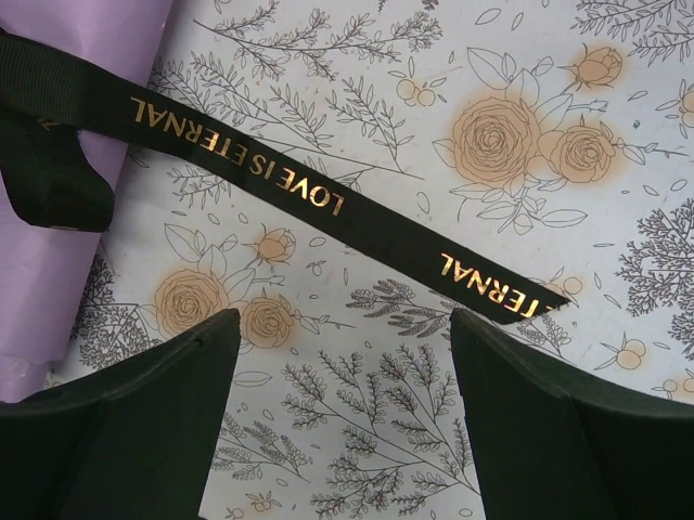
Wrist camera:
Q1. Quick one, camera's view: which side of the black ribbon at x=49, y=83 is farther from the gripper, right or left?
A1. left

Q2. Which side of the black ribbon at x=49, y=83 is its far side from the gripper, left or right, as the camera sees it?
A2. left

